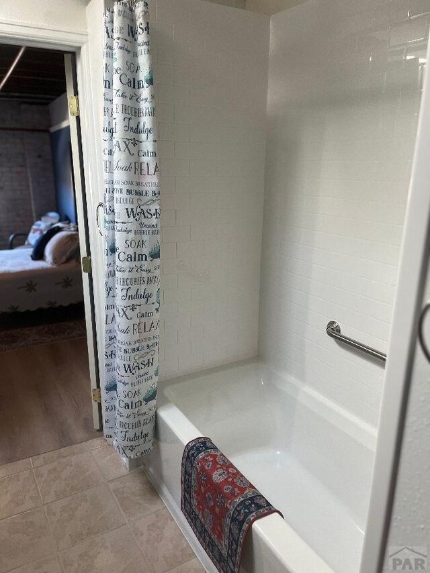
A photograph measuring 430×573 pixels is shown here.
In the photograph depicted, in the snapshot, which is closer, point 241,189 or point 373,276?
point 373,276

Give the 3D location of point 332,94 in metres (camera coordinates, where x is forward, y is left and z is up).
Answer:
(1.86, -0.51, 0.84)

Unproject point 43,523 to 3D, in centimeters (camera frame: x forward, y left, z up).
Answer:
(195, 79, -109)

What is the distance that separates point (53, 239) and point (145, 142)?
3.11 metres

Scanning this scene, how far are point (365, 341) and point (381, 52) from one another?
1160 millimetres

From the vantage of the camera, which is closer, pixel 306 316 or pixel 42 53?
pixel 306 316

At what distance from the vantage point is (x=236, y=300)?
242 cm

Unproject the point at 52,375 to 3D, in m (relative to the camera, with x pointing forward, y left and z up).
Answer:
(3.22, 1.24, -0.68)

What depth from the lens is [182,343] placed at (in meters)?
2.29

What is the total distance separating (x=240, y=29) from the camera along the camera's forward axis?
2061 millimetres

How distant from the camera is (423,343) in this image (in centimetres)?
58

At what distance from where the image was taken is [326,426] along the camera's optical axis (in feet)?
6.56

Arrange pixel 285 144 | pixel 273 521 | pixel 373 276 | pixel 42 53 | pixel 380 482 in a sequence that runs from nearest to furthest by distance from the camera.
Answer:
pixel 380 482, pixel 273 521, pixel 373 276, pixel 285 144, pixel 42 53

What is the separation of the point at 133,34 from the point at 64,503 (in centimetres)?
215

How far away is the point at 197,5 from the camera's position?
1932 millimetres

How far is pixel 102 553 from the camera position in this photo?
180 cm

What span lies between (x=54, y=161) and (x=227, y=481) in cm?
595

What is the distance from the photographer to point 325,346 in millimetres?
2072

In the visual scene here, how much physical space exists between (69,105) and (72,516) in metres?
2.00

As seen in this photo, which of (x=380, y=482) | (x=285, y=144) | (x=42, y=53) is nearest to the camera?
(x=380, y=482)

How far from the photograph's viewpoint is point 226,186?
2219mm

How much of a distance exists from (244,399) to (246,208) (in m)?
1.05

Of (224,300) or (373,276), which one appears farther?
(224,300)
